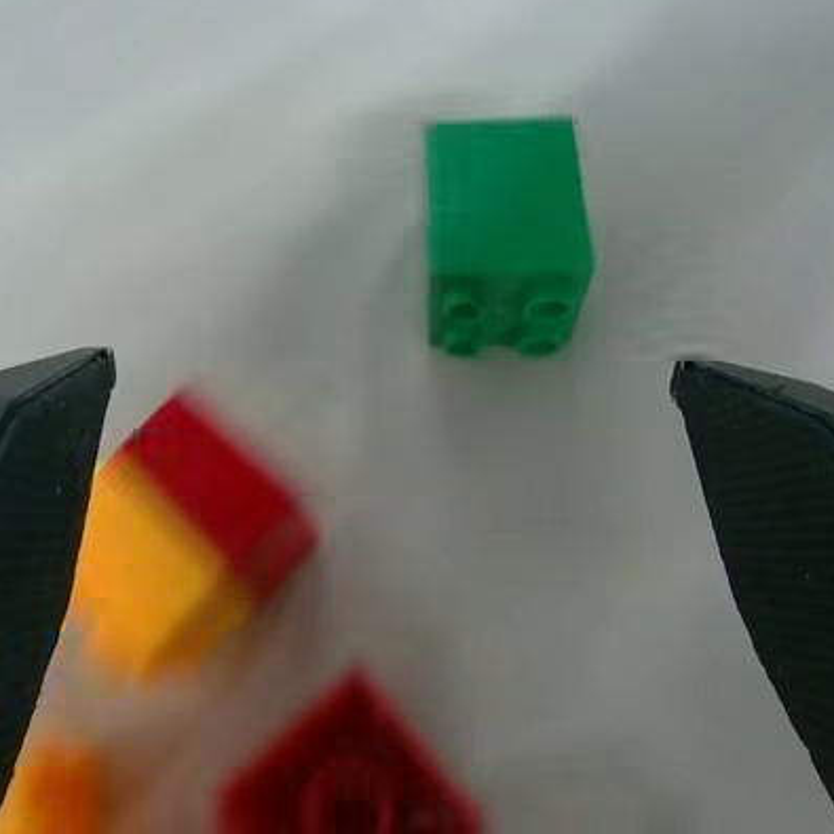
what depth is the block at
~0.168m
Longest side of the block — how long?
~0.050m
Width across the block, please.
~0.032m
